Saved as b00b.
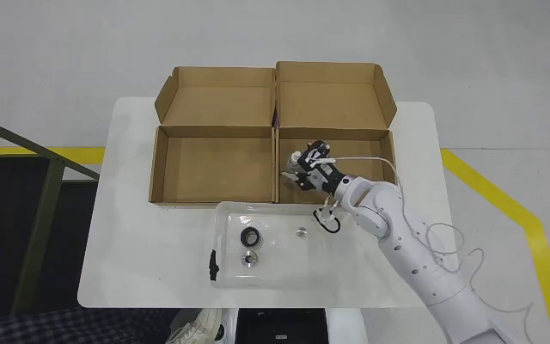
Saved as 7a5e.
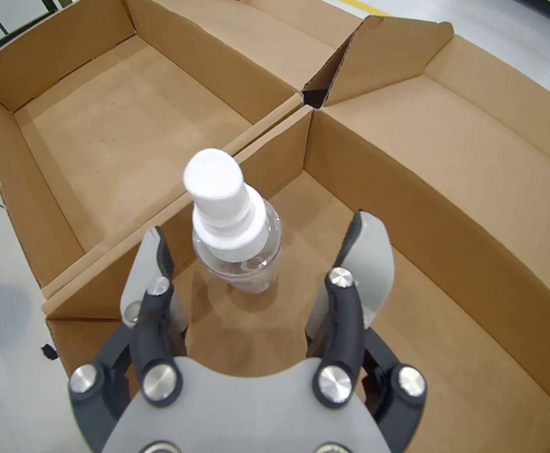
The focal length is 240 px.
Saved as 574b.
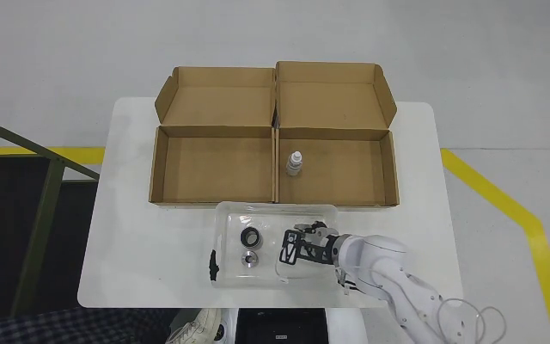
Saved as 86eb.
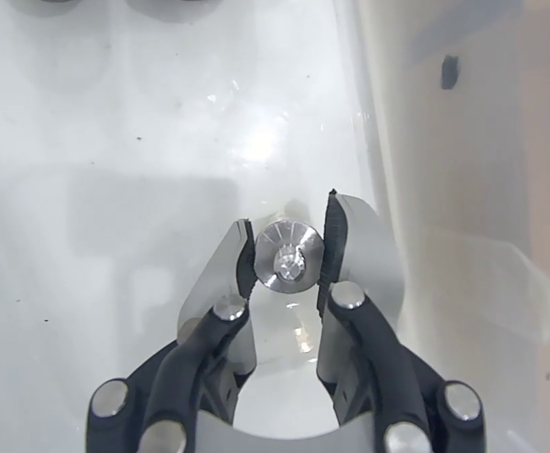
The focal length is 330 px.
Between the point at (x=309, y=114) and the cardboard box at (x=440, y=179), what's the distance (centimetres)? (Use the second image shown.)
~9.5 cm
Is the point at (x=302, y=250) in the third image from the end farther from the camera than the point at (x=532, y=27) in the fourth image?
yes
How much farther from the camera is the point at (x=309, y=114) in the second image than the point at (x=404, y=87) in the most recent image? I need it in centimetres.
3.6 cm
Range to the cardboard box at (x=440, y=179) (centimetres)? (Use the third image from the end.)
~14.6 cm
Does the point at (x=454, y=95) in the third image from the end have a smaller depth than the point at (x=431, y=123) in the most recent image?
no
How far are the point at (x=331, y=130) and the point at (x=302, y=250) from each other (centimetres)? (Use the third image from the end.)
~9.5 cm
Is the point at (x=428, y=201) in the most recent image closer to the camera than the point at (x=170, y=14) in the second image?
yes
